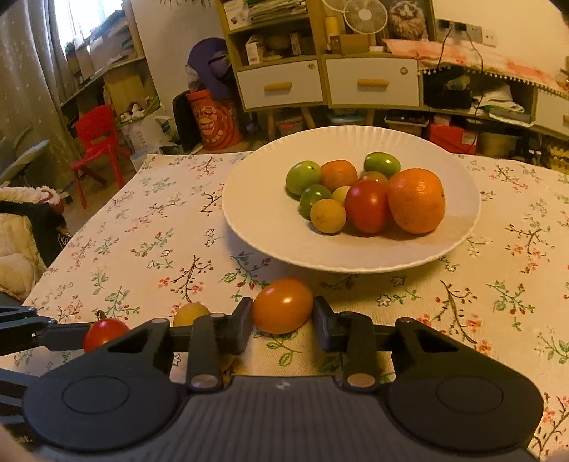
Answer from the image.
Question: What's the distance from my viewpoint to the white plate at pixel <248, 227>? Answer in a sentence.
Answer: The white plate at pixel <248, 227> sits about 0.177 metres away.

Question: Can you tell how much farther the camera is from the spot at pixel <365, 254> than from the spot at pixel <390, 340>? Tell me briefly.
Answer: Around 0.063 metres, I think.

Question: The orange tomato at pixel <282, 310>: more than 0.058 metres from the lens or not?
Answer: Yes.

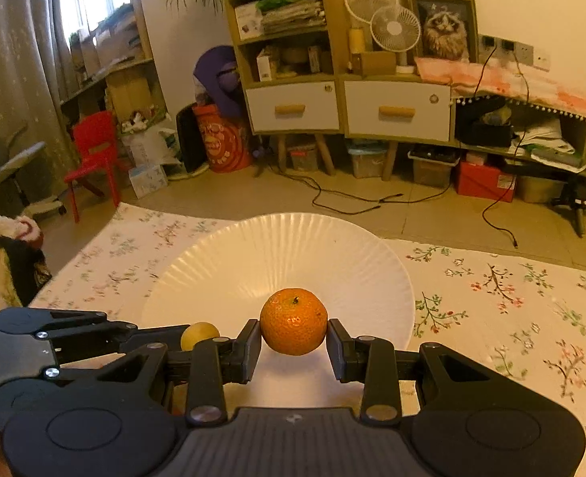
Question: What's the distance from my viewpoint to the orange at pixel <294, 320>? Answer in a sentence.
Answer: The orange at pixel <294, 320> sits about 0.129 metres away.

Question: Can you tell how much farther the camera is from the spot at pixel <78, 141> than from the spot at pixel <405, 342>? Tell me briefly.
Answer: Around 1.127 metres, I think.

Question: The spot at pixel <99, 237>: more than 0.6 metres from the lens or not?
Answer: No.

